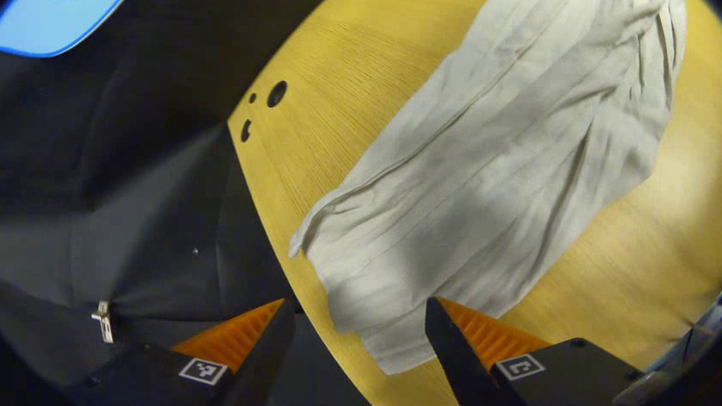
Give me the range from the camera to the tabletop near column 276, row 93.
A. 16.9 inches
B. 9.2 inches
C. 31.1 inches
A.
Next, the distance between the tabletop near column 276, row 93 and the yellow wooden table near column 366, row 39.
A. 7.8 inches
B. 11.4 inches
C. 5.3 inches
A.
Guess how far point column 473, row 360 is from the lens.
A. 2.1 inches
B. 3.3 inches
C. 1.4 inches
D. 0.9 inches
B.
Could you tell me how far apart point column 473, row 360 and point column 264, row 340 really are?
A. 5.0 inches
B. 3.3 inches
B.
